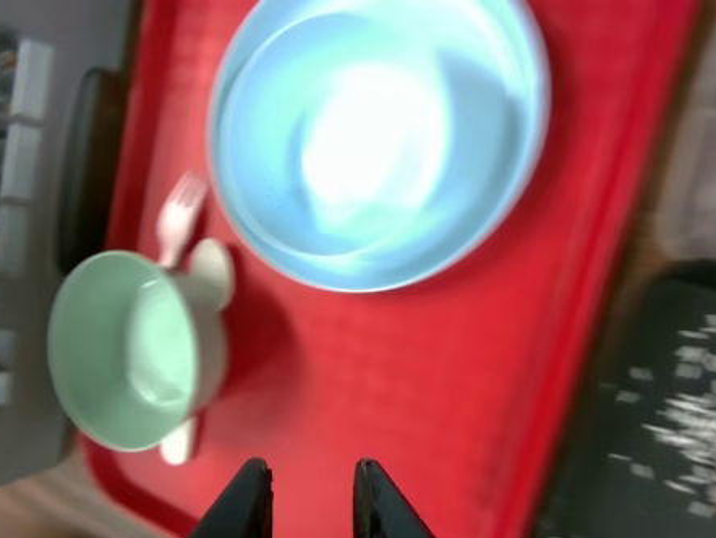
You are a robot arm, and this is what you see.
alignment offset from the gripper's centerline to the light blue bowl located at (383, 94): 4cm to the right / 5cm up.
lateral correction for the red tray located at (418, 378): 6cm to the right.
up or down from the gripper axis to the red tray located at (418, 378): Down.
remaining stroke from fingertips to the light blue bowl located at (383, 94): 24cm.
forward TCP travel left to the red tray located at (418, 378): 18cm.
